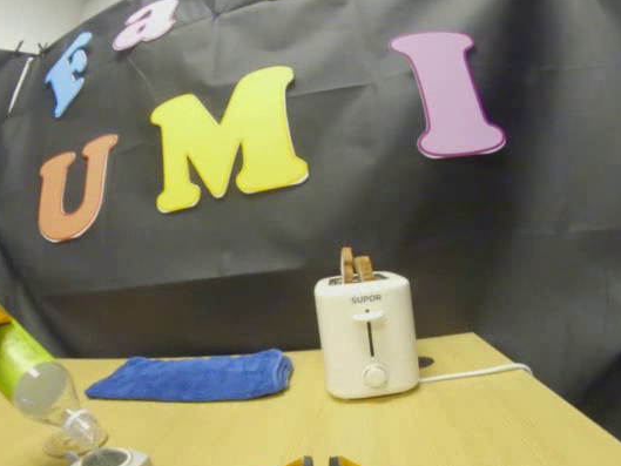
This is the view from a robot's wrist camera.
If I drew a straight line from the surface at x=132, y=44 to the folded blue cloth at x=193, y=376, how long would it be?

1.087m

Distance from camera to the white toaster at x=368, y=333: does it exceed 0.2m?

Yes

Check if the folded blue cloth at x=193, y=376 is closer to camera than the surface at x=132, y=44.

Yes

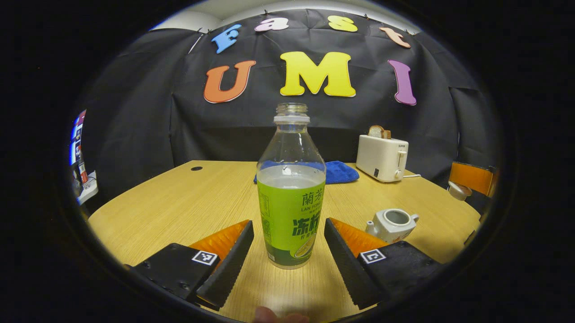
If I drew a straight line from the white teapot at x=391, y=224 to the surface at x=215, y=171, how long would it be?

0.557m

Distance from camera to the white teapot at x=391, y=224: does it exceed 0.2m?

No

Check if the surface at x=407, y=196 is closer to camera than the wooden table at x=179, y=211.

No

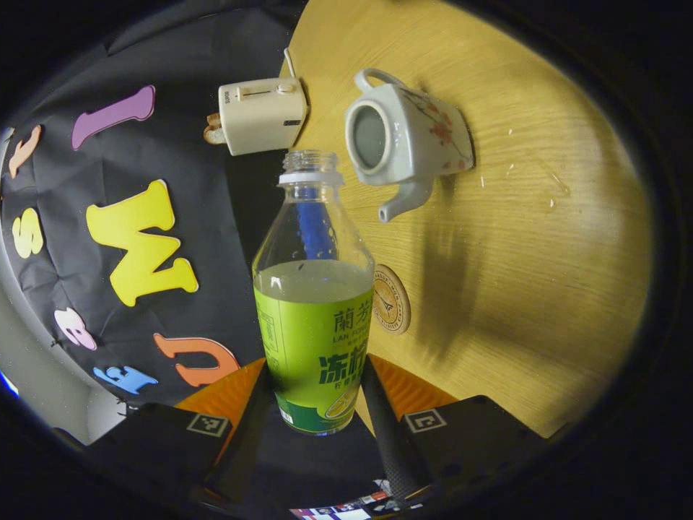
If I drew a straight line from the surface at x=261, y=279 to the surface at x=297, y=422, how long would it be?

0.111m

Distance from camera to the surface at x=297, y=259: does it exceed 0.2m?

No

Check if the surface at x=403, y=298 is closer to camera than the surface at x=128, y=296.

Yes

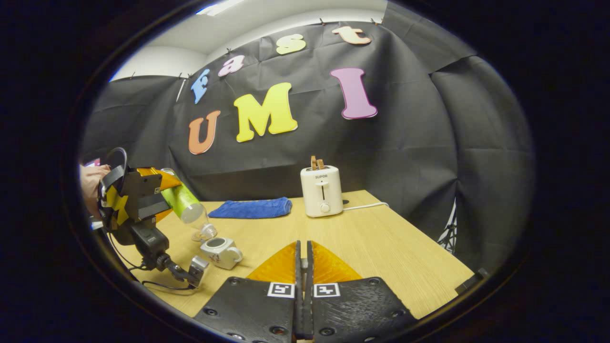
If I drew a straight line from the surface at x=198, y=135 to the toaster at x=322, y=190, how long would it be?

0.960m

Distance from camera to the toaster at x=322, y=190: does it exceed 0.25m?

Yes

Check if the surface at x=273, y=195 is closer to camera than the surface at x=315, y=223.

No

